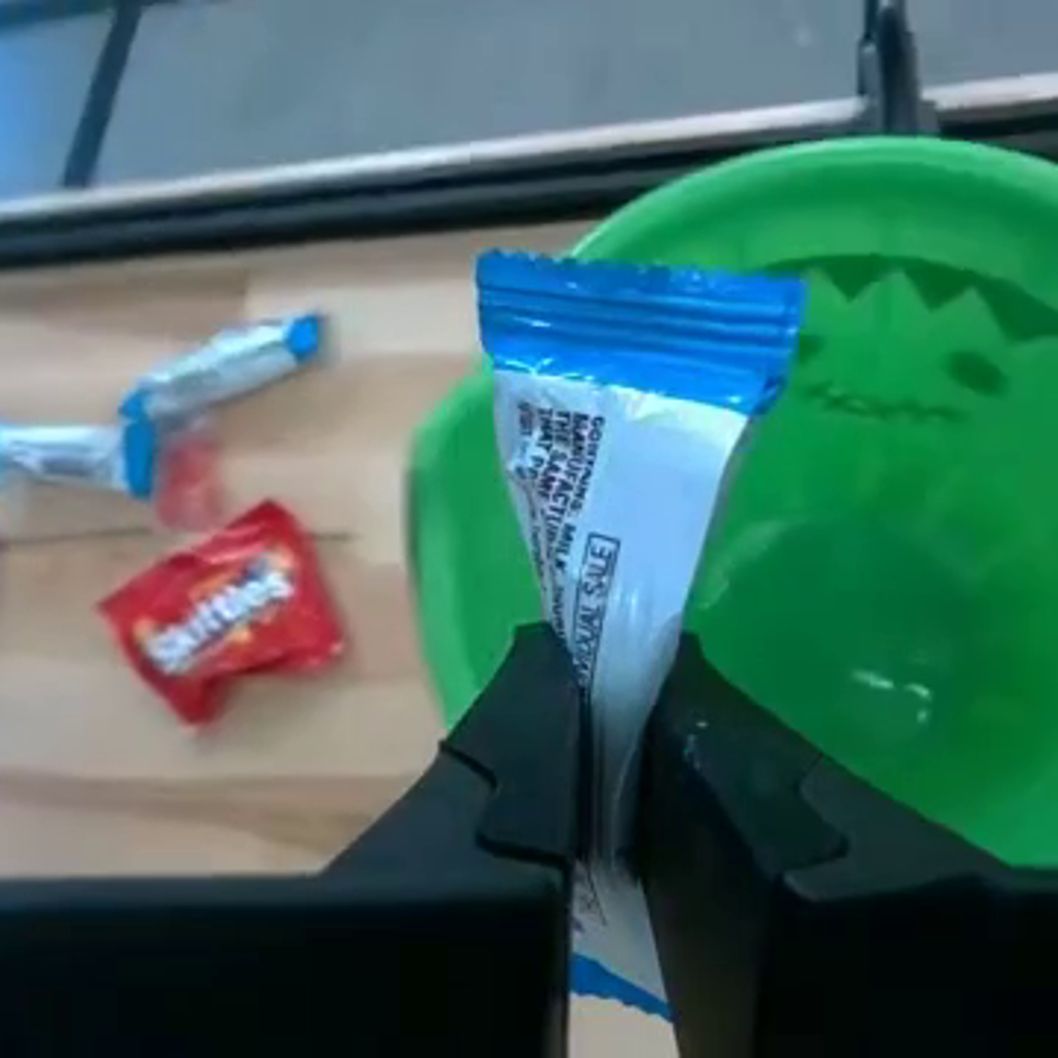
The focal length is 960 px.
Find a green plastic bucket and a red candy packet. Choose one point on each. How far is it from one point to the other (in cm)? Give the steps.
Green plastic bucket: at (1047, 592), depth ≈ 26.0 cm
Red candy packet: at (224, 615), depth ≈ 35.1 cm
Gap in the image plane ≈ 25.4 cm
Depth gap = 35.1 - 26.0 = 9.1 cm
Straight-line distance = √(gap in the image plane² + depth gap²) = √(25.4² + 9.1²) = 27.0 cm
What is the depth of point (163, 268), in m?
0.432
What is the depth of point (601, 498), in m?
0.090
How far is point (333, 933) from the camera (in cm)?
3.5
